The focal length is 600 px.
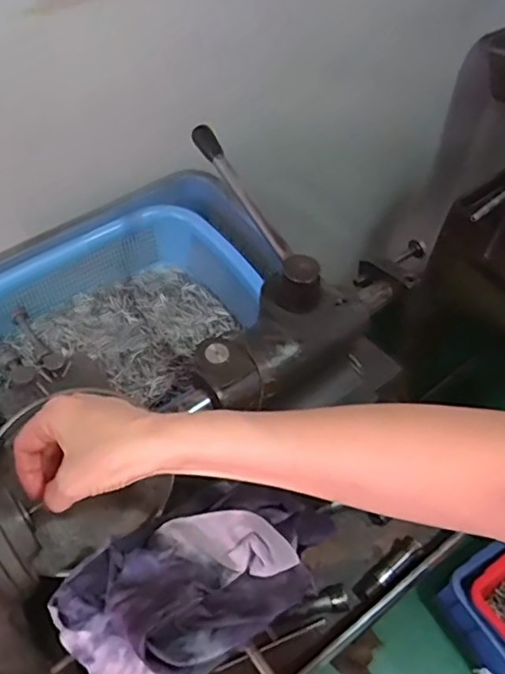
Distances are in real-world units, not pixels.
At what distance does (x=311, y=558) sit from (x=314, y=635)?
0.071 meters

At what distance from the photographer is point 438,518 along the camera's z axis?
13.00 inches

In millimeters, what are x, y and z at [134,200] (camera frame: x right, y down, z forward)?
(-147, -170, 737)

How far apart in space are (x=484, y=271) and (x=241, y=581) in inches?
27.04

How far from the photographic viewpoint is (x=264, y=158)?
46.11 inches

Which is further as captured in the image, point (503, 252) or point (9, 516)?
point (503, 252)

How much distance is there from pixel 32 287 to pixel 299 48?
687 mm

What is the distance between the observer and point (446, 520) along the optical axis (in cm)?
32.8

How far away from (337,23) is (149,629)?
1.023 metres

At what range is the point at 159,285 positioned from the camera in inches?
29.95

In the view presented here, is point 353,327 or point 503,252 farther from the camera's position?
point 503,252

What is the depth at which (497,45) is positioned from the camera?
1.085 m

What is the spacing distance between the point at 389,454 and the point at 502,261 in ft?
2.054

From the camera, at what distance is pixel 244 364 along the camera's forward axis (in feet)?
1.478

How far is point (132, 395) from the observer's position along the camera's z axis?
650 millimetres

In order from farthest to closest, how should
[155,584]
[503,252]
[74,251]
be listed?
1. [503,252]
2. [74,251]
3. [155,584]

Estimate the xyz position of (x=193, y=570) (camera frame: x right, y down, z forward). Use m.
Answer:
(-0.038, 0.149, 0.380)

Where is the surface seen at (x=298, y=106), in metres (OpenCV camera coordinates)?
(0.089, -0.447, 1.154)

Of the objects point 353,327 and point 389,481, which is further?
point 353,327

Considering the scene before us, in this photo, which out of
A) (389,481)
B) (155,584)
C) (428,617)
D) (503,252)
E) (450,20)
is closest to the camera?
(389,481)

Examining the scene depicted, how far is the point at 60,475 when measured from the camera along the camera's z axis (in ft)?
1.220

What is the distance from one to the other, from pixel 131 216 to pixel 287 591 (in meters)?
0.480

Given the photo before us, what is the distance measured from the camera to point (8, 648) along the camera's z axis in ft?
1.270
